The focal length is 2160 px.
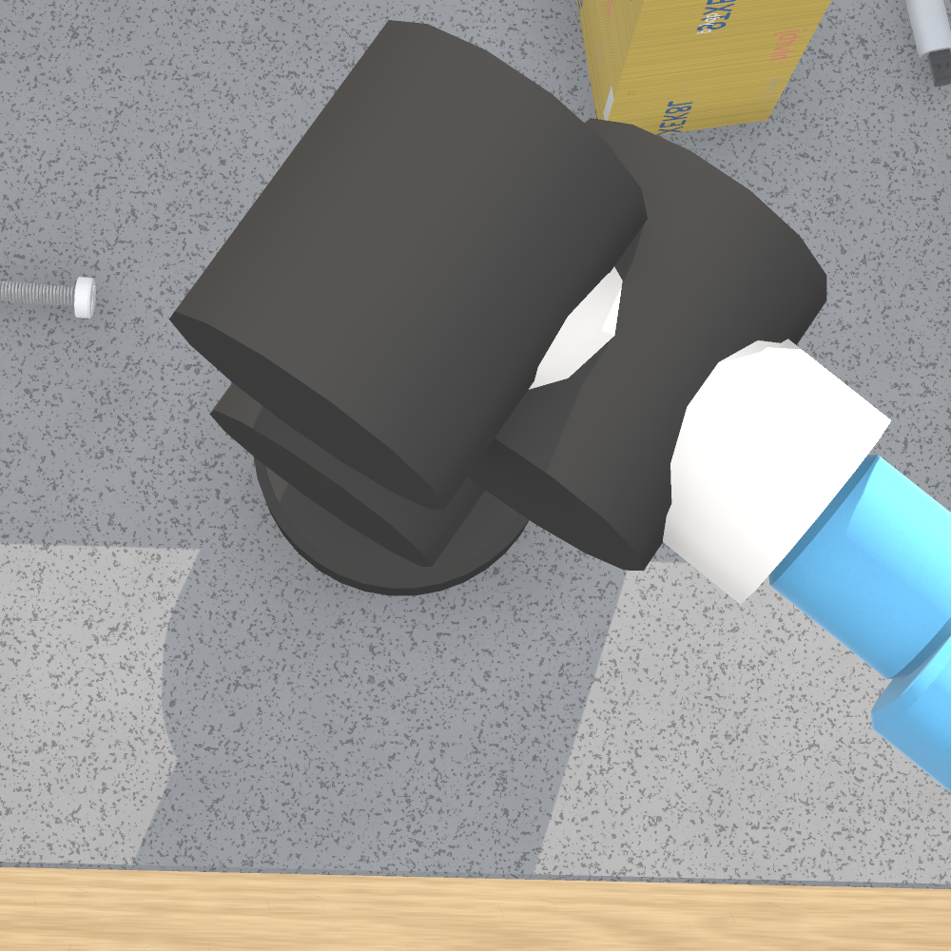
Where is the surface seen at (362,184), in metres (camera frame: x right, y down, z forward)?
(-0.026, -0.067, 0.498)

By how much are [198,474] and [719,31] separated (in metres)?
0.250

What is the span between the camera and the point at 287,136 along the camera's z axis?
32.52 inches

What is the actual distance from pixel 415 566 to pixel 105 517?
12.2 cm

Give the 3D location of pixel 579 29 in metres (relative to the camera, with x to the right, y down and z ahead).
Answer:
(0.040, -0.173, 0.837)

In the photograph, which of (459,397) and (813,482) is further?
(813,482)

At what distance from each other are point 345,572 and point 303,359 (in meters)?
0.286

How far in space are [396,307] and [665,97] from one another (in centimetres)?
32.4

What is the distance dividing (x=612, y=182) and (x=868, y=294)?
33.4 centimetres

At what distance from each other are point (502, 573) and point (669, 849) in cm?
11.8

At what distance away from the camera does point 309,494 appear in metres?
0.684

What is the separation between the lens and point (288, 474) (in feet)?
2.193

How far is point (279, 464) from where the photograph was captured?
26.04 inches

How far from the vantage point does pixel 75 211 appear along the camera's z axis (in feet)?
2.685

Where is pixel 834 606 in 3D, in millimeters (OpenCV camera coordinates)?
(92, 34, 553)

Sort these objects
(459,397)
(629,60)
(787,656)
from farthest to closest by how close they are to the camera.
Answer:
(787,656) > (629,60) > (459,397)

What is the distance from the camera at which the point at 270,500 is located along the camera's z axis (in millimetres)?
771

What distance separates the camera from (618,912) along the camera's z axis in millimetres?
1568

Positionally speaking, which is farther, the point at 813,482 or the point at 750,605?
the point at 750,605

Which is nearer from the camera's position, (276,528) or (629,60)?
(629,60)

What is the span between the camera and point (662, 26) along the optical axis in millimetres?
711

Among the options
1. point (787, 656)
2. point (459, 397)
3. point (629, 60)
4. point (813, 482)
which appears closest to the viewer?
point (459, 397)

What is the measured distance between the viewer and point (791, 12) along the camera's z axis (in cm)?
71.7
